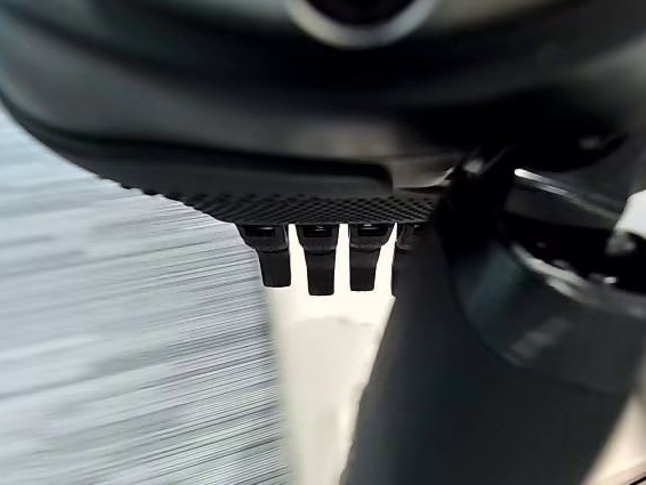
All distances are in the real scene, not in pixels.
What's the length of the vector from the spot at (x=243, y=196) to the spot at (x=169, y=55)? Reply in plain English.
From the spot at (x=243, y=196) to the spot at (x=169, y=55) it is 3.3 cm.
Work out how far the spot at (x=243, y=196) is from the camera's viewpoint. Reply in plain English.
In this image, the depth of the spot at (x=243, y=196) is roughly 8.0 cm.
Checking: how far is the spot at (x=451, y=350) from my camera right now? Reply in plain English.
Along the camera's viewing axis, the spot at (x=451, y=350) is 6.2 cm out.
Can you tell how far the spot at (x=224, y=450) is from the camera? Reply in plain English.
Seen from the camera, the spot at (x=224, y=450) lies at a depth of 55.9 cm.
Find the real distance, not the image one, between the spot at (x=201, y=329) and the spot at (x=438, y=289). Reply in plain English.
Measured point to point, the spot at (x=201, y=329) and the spot at (x=438, y=289) are 66.9 cm apart.
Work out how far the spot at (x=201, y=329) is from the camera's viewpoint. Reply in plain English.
The distance from the camera to the spot at (x=201, y=329) is 66.4 cm.
